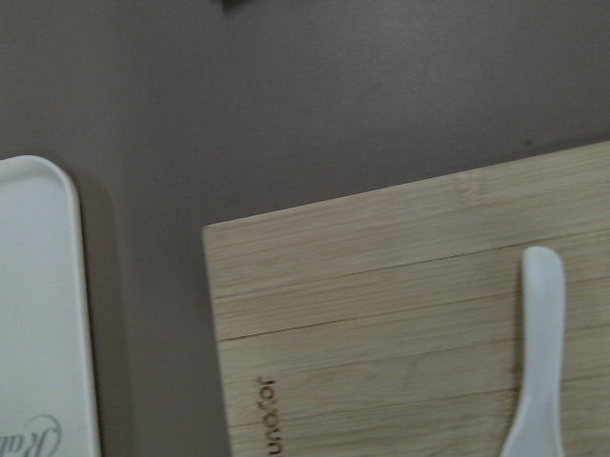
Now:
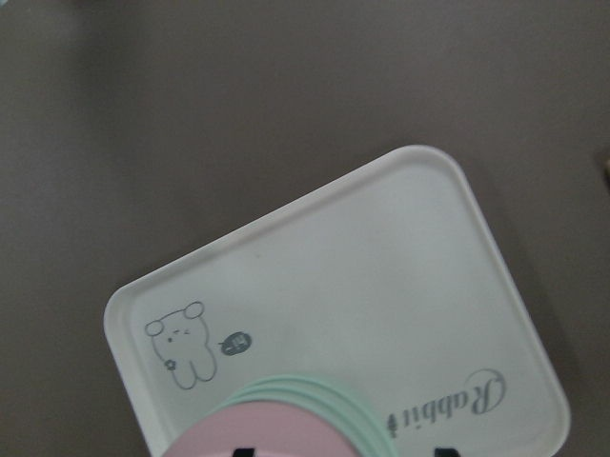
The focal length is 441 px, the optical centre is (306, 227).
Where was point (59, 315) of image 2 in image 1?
out of view
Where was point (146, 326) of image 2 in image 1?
out of view
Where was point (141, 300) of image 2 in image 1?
out of view
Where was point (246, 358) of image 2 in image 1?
out of view
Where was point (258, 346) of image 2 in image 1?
out of view
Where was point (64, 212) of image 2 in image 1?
out of view
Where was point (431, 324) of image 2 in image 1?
[12, 351]
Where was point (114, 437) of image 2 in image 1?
out of view
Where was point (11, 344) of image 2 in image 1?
out of view
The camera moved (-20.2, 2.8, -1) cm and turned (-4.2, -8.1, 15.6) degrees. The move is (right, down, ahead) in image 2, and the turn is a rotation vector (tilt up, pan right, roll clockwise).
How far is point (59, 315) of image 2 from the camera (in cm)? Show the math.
Match in image 1: out of view, so can't triangulate
Depth ~ 40.1 cm
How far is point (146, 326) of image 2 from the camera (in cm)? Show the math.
Match in image 1: out of view, so can't triangulate
Depth ~ 37.3 cm
